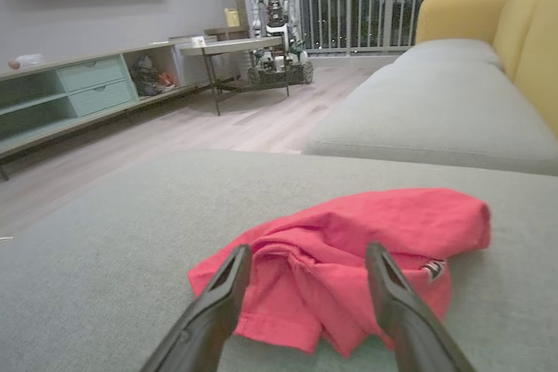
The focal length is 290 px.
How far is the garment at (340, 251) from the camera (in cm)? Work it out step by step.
True span ≈ 10.0 cm
Edges: (329, 200), (360, 344)
Span in the image = √((360 − 329)² + (344 − 200)²) = 147 px
Distance from the camera = focal length × true span ÷ span in the image = 290 × 10.0 ÷ 147 = 19.7 cm
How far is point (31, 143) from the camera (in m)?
1.615
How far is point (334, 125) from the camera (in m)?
0.663
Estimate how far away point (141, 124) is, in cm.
208.4
